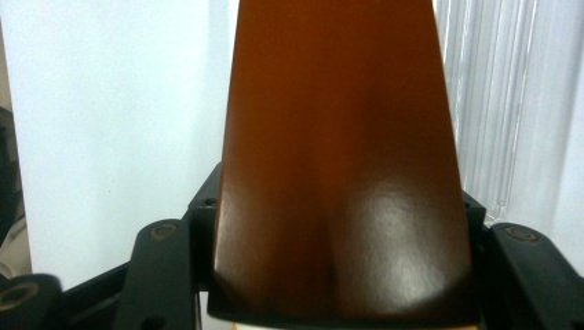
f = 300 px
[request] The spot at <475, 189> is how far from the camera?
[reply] approx. 19.5 cm
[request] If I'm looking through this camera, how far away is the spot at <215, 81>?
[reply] approx. 18.6 cm
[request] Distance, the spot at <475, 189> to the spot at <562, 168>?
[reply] approx. 5.6 cm
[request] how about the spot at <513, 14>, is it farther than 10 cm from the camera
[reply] yep
